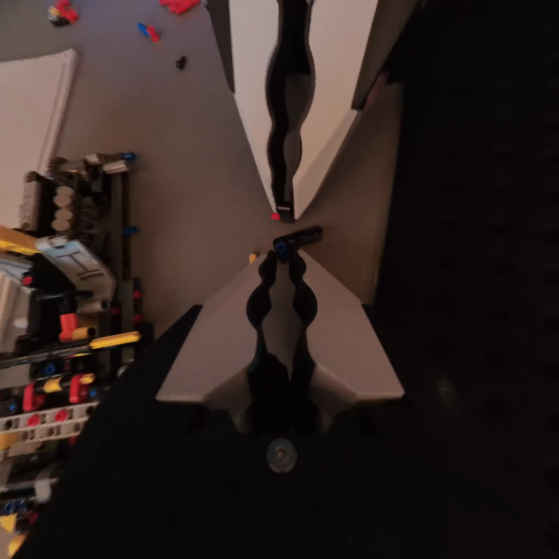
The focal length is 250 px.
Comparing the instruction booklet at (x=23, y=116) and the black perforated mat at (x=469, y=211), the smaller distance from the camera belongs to the black perforated mat.
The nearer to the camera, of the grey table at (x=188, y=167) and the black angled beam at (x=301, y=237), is the black angled beam.
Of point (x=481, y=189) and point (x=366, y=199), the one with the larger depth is point (x=366, y=199).
